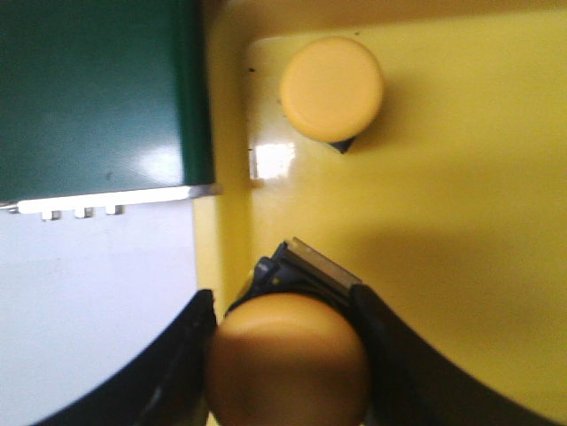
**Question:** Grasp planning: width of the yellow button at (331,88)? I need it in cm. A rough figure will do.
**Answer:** Roughly 4 cm.

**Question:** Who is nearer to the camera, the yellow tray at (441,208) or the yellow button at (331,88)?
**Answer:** The yellow button.

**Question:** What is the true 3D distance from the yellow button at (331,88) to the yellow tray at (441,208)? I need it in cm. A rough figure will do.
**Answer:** Roughly 11 cm.

